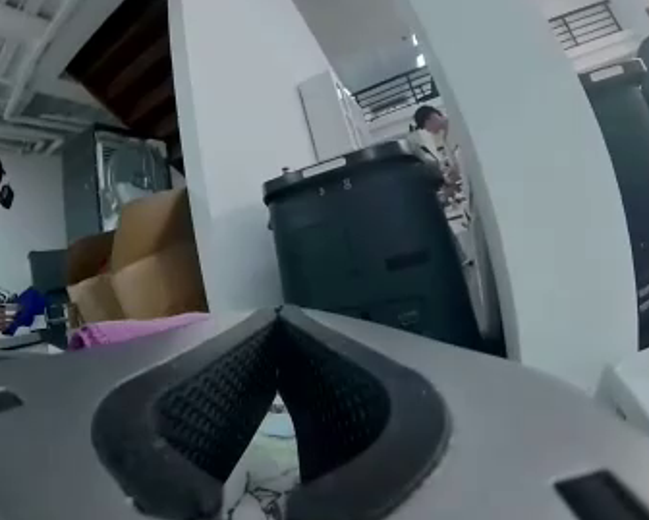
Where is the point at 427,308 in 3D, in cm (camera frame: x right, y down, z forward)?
(27.7, 13.6, 81.5)

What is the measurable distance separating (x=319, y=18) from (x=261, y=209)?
5.616 m

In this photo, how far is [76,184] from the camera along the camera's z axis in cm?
133.8

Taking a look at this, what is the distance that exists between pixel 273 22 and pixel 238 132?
4.209ft

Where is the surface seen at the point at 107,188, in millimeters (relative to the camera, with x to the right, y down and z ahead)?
(-1187, -325, 1309)

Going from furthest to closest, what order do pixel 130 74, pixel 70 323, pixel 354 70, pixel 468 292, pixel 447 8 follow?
pixel 354 70 → pixel 130 74 → pixel 70 323 → pixel 468 292 → pixel 447 8

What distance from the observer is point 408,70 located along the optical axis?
493.8 cm

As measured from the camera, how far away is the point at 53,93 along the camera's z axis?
1.476m

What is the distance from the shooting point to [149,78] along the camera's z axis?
5.340 feet

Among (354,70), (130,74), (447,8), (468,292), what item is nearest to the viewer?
(447,8)

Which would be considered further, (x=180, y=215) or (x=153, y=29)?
(x=153, y=29)

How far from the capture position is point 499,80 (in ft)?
1.246

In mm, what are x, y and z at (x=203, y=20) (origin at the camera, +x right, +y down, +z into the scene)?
(-523, -1038, 924)

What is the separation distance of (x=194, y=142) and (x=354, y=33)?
18.344ft

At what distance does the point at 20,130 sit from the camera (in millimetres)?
1654

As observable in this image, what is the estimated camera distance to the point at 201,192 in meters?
0.910

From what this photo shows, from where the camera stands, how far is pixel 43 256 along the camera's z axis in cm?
206.7

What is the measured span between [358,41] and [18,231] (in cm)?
625.3

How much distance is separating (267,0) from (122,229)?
2.061 meters

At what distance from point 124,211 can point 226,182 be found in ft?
1.278

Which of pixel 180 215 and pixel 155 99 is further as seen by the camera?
pixel 155 99

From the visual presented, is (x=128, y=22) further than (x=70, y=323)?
Yes

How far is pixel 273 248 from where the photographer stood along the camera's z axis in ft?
3.980
